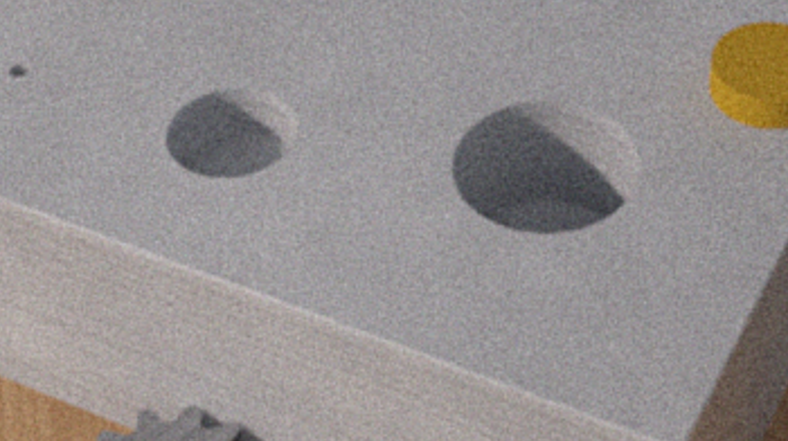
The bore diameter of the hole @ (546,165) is 4.2 cm.
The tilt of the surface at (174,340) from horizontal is 90°.
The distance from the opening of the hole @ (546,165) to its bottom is 3.3 cm.
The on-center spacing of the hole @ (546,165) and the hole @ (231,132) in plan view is 7.2 cm.
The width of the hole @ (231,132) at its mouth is 3.0 cm.
